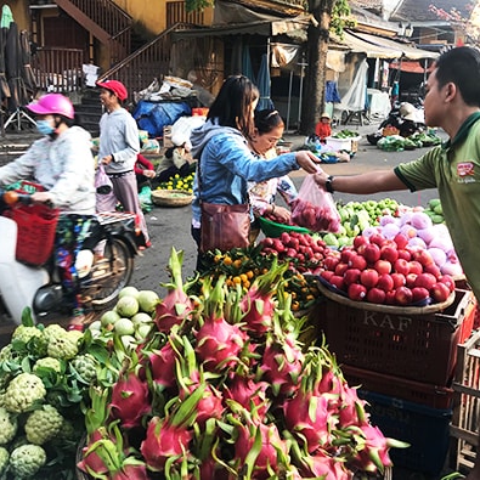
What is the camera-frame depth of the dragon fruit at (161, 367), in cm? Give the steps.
Edge pixels: (166, 343), (171, 386)
Actual size across the line of sight ≈ 13.8 cm
Size in pixels = sqrt((171 - 166)^2 + (386 - 343)^2) = 43 px
Focal length ≈ 600 px
Depth = focal length * actual size / size in pixels = 600 * 13.8 / 43 = 192.6 cm
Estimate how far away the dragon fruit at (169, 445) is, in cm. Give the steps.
Edge pixels: (172, 424), (155, 469)
Actual size across the line of sight ≈ 13.8 cm
Size in pixels = sqrt((172 - 155)^2 + (469 - 424)^2) = 48 px
Depth = focal length * actual size / size in pixels = 600 * 13.8 / 48 = 172.5 cm
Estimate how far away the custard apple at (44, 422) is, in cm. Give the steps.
Edge pixels: (43, 405), (43, 444)
Actual size across the line of sight ≈ 16.2 cm
Size in pixels = 444 - 405 = 39 px
Depth = focal length * actual size / size in pixels = 600 * 16.2 / 39 = 249.2 cm
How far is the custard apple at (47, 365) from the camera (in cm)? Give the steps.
Edge pixels: (33, 366), (61, 368)
Actual size across the line of sight ≈ 13.3 cm
Size in pixels = sqrt((61 - 33)^2 + (368 - 366)^2) = 28 px
Depth = focal length * actual size / size in pixels = 600 * 13.3 / 28 = 285.0 cm
